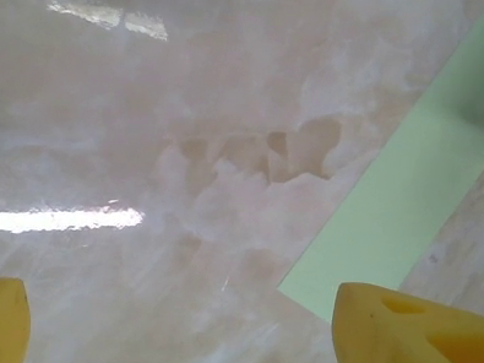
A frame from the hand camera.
1. sideways offset the paper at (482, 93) vs gripper
153 millimetres right
2. Measured only along the gripper's pointing direction, how far away from the fingertips is the paper?
159 millimetres
